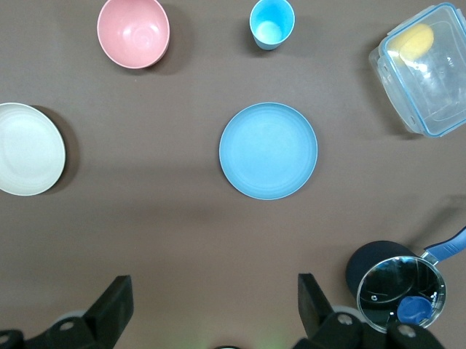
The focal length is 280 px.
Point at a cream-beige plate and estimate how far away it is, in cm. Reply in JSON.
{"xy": [25, 150], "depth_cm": 60.3}
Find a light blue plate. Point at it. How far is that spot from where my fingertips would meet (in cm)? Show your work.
Where the fingertips would meet: pixel (216, 278), depth ≈ 16.4 cm
Light blue plate: pixel (268, 151), depth ≈ 59.5 cm
Ahead = object depth - fingertip depth = 59.5 - 16.4 = 43.1 cm
Right of the fingertips ≈ 8.1 cm
Down from the fingertips ≈ -11.0 cm
Total distance = √(ahead² + right² + down²) = √(43.1² + 8.1² + (-11.0)²) = 45.2 cm
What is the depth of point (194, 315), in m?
0.672
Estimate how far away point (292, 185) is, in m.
0.599
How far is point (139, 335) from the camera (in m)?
0.688
